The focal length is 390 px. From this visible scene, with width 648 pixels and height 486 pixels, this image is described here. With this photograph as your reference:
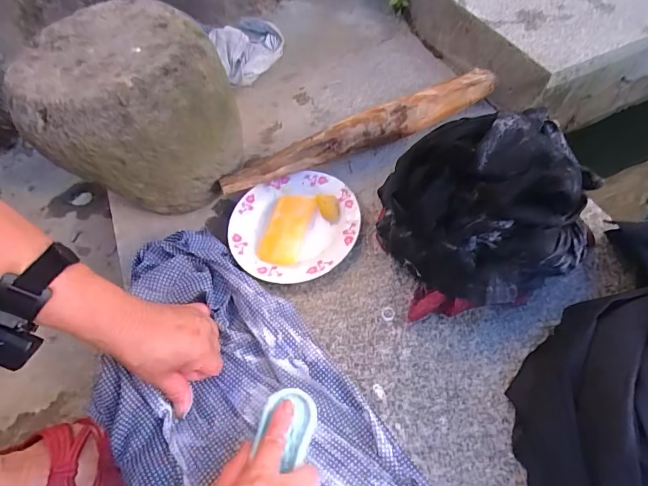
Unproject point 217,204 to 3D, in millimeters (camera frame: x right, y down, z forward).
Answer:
(-152, -55, 573)

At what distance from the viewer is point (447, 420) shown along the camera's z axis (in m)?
0.386

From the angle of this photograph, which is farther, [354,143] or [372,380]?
[354,143]

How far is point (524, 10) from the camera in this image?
2.016 feet

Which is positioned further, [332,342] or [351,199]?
[351,199]

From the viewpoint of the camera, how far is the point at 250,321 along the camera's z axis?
44.1cm

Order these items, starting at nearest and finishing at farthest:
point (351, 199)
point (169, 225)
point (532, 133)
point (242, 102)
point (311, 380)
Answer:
point (532, 133), point (311, 380), point (351, 199), point (169, 225), point (242, 102)

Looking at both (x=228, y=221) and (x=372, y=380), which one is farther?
(x=228, y=221)

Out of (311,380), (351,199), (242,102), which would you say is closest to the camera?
(311,380)

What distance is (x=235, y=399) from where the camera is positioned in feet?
1.390

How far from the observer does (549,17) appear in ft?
1.960

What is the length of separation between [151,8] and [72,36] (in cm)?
9.5

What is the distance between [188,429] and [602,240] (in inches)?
20.61

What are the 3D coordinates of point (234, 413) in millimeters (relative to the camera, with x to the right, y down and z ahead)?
(-92, 179, 416)

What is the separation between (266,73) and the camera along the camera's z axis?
2.301ft

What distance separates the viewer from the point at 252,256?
1.673 ft

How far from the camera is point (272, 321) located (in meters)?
0.439

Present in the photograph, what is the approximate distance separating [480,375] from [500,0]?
0.633 m

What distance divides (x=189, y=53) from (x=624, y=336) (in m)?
0.519

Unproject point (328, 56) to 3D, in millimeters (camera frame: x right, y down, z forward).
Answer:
(11, -355, 741)

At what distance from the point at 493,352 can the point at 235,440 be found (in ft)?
0.940

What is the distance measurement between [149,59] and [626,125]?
94.2 cm

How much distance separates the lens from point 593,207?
0.483 meters
